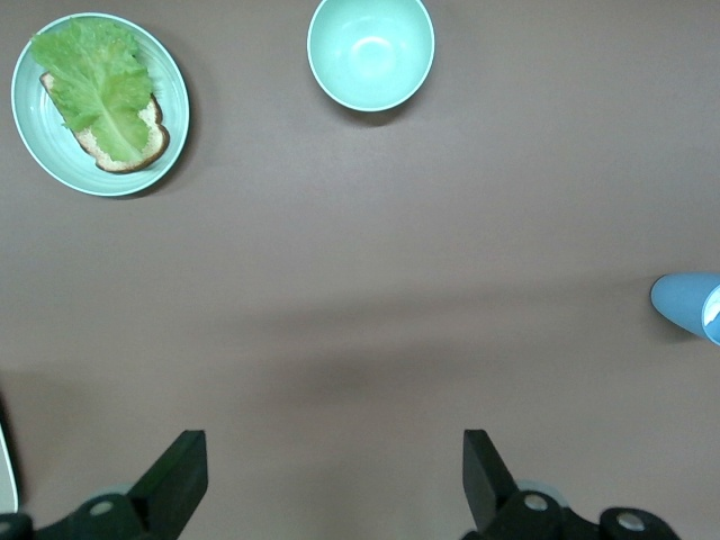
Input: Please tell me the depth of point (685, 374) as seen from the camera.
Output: 57.5 centimetres
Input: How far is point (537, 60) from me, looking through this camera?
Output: 51.2 centimetres
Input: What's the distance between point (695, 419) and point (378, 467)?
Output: 43.5 centimetres
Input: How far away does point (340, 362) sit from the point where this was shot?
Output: 57.0 centimetres
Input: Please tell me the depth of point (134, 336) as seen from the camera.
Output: 56.4 centimetres
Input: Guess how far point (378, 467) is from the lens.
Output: 59.4 centimetres
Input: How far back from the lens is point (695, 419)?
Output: 58.6 centimetres
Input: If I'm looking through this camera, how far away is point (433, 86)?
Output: 51.7 centimetres
